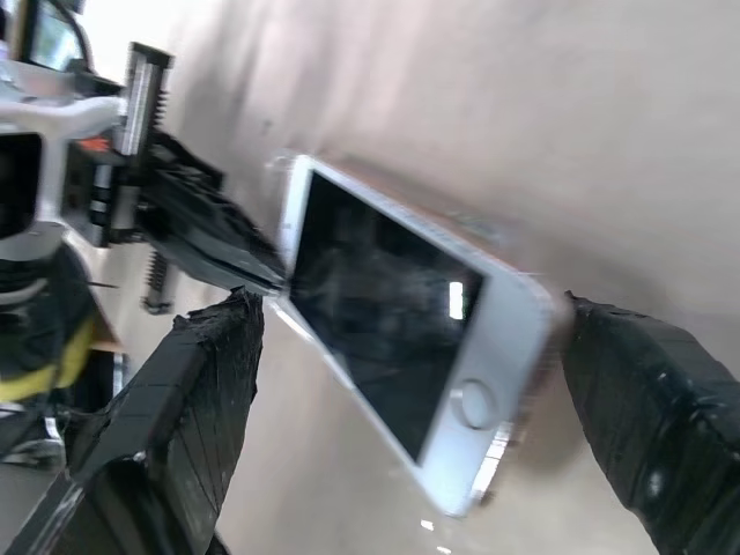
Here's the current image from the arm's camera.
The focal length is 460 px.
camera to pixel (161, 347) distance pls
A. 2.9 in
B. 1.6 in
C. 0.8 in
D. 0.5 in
A. 2.9 in
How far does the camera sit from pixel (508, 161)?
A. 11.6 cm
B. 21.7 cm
A. 11.6 cm
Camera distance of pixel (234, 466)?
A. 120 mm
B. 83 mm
B. 83 mm
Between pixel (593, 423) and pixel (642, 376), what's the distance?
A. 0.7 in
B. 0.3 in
A. 0.7 in
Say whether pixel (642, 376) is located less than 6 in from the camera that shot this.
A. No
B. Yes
B. Yes
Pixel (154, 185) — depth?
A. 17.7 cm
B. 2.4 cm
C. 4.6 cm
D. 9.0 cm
A. 17.7 cm
